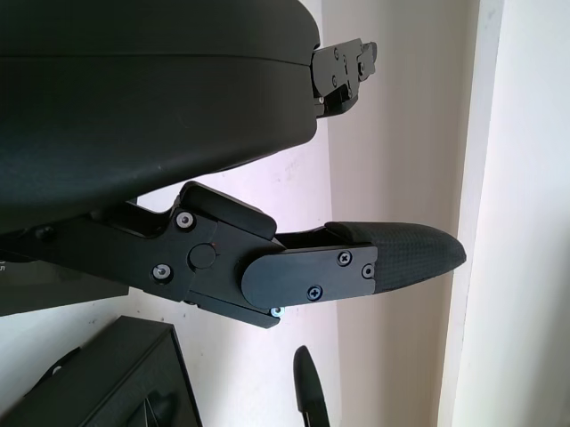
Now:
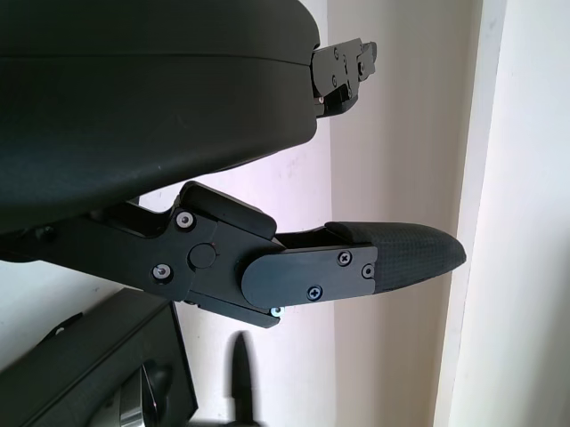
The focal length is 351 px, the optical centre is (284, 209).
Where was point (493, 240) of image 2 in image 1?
[495, 234]
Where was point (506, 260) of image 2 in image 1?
[508, 253]
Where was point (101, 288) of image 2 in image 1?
[99, 319]
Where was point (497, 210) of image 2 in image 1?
[498, 203]
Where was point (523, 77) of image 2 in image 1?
[522, 68]
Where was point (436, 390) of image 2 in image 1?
[441, 384]
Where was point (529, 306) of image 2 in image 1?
[531, 297]
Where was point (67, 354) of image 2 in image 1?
[65, 397]
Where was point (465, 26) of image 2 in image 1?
[462, 17]
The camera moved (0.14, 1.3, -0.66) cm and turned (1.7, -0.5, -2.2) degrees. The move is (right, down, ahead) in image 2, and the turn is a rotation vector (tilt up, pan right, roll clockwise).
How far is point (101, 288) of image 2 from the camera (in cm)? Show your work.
Same point in image 1: (99, 319)
Lens distortion: small
Corrected for the turn = (99, 319) rotated by (-1.7, 0.5, 2.2) degrees = (97, 323)
Parallax in y = 323 - 288 = 35 px
Pixels from centre = 323 - 209 = 114 px
Depth = (focal length * move down - pixels from centre * move ahead) / parallax = (351 * 1.3 - 114 * (-0.66)) / 35 = (456.3 - (-75.24)) / 35 = 531.54 / 35 = 15.2 cm
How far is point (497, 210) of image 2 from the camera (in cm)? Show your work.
Same point in image 1: (498, 203)
Lens distortion: small
Corrected for the turn = (498, 203) rotated by (-1.7, 0.5, 2.2) degrees = (502, 222)
Parallax in y = 222 - 210 = 12 px
Pixels from centre = 222 - 209 = 13 px
Depth = (focal length * move down - pixels from centre * move ahead) / parallax = (351 * 1.3 - 13 * (-0.66)) / 12 = (456.3 - (-8.58)) / 12 = 464.88 / 12 = 38.7 cm
